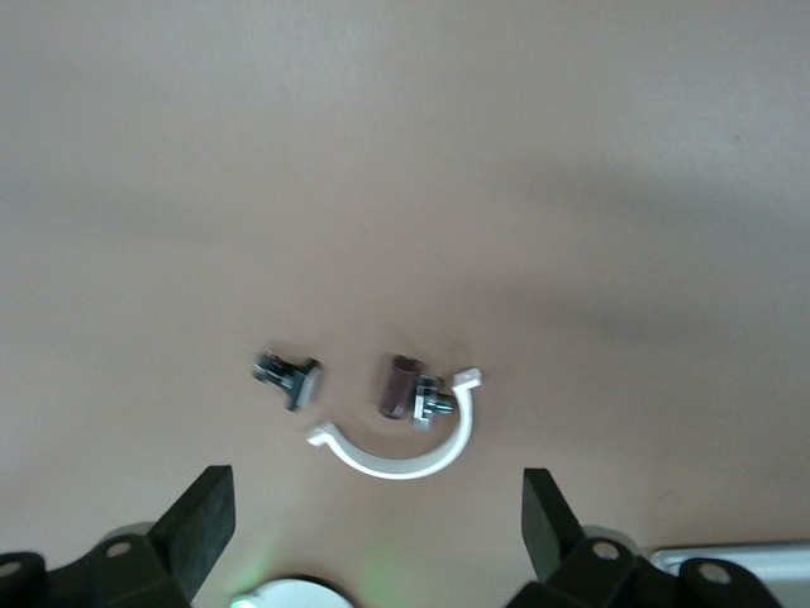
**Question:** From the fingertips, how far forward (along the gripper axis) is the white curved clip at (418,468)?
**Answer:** 36.8 cm.

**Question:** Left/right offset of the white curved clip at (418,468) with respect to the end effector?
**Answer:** Right by 2.0 cm.

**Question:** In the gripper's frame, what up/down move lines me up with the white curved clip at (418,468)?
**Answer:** Down by 14.6 cm.

